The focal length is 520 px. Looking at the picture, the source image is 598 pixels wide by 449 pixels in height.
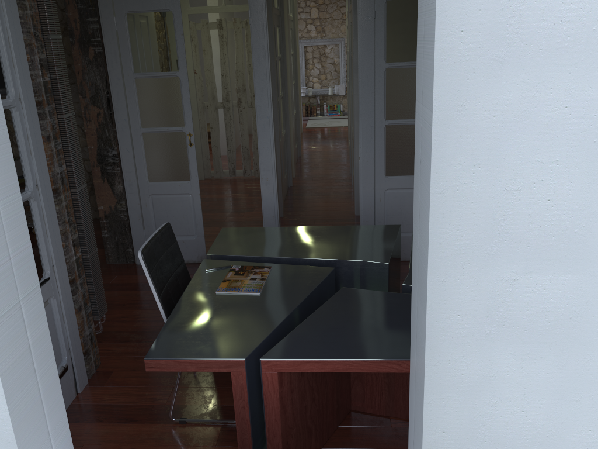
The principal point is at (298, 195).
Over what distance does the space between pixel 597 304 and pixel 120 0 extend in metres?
3.76

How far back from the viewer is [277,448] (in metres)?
2.08

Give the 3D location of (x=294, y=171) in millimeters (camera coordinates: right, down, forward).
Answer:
(-68, -329, 7097)

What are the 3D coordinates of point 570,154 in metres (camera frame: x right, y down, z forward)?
(0.60, -0.09, 1.14)

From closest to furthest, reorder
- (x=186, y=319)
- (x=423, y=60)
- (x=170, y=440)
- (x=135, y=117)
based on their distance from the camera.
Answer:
(x=423, y=60), (x=186, y=319), (x=170, y=440), (x=135, y=117)

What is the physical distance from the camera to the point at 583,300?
1242 mm

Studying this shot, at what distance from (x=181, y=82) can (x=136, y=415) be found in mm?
2433

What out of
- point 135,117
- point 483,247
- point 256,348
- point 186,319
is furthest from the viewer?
point 135,117

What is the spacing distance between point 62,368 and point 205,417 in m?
0.80

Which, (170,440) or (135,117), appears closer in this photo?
(170,440)

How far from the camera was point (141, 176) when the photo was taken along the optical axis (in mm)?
4275

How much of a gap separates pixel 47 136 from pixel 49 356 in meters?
1.54

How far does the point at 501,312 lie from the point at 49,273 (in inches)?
86.7

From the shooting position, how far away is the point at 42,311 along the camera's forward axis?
1.34 m

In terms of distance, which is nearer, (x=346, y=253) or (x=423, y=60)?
(x=423, y=60)

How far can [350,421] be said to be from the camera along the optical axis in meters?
2.56

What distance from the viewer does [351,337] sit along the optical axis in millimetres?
2083

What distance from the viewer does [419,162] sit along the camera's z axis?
110 cm

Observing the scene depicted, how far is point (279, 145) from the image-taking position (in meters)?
5.33

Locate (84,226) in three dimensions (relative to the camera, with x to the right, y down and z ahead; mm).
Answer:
(-1193, 172, 2881)

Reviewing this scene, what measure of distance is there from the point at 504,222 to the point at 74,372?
8.25 ft

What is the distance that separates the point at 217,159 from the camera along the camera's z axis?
7156 millimetres

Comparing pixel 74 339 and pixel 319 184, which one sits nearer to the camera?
pixel 74 339
